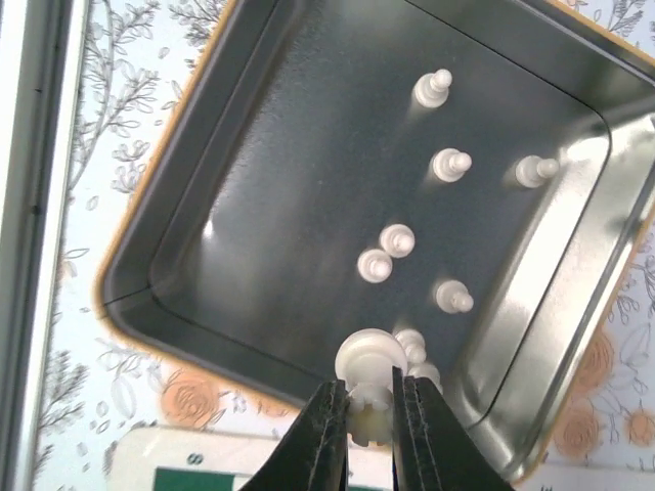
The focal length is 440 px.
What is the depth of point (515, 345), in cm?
22.6
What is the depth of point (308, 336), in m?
0.212
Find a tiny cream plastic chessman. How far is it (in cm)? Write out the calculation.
Pixel: (431, 87)
Edge pixels: (416, 82), (449, 92)
Apparent size = √((449 - 416)² + (92 - 82)²) = 34 px
True size ≈ 1.6 cm
Depth = focal length · true size / apparent size = 440 · 1.6 / 34 = 20.7 cm
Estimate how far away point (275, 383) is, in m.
0.174
